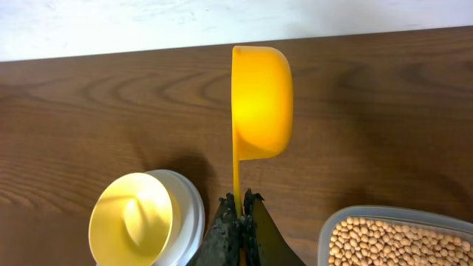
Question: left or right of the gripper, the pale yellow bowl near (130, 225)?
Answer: left

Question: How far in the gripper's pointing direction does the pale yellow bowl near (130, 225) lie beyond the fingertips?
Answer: 17.7 cm

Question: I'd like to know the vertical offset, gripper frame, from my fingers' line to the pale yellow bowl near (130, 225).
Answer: down: 18.8 cm

